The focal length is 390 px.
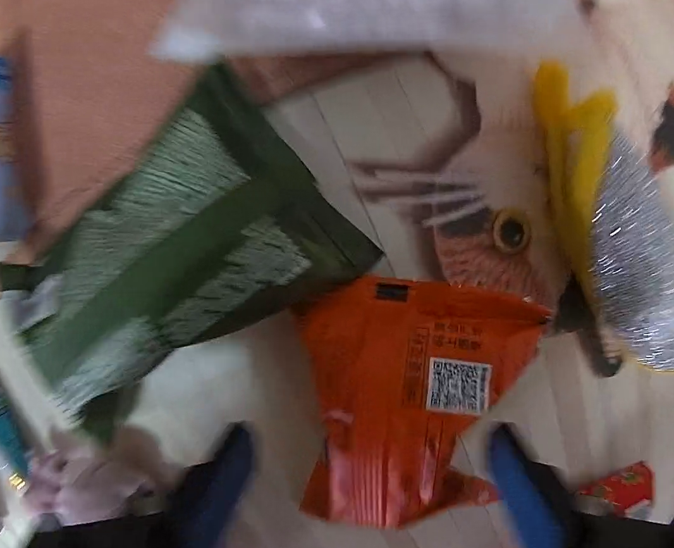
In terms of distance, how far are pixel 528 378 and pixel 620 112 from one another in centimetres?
11.3

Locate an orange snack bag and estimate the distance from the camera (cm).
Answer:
[410, 392], 10.3 cm

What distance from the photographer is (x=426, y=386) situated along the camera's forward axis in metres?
0.10

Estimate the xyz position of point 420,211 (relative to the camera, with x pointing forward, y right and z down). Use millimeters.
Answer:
(120, 26, -20)

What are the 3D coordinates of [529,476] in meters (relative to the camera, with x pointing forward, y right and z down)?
(0.075, 0.045, 0.047)

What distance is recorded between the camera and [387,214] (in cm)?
12.0

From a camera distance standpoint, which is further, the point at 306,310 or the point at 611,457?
the point at 611,457

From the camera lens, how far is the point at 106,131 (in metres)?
0.11

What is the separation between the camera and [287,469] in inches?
5.25

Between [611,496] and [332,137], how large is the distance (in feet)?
0.68

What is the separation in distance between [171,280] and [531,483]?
10.2 centimetres

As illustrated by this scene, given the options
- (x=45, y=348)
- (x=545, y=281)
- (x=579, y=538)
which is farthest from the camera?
(x=545, y=281)

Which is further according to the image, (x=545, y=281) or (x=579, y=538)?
(x=545, y=281)

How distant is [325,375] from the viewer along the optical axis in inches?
4.25

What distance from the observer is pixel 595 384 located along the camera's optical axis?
0.427 ft

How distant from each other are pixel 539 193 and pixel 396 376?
8.0cm

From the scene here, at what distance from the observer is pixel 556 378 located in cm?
12.9

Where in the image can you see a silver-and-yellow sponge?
(638, 271)

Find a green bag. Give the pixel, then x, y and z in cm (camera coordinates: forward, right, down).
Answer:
[176, 271], at (9.5, -4.2, -0.1)

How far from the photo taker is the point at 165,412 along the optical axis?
129 millimetres
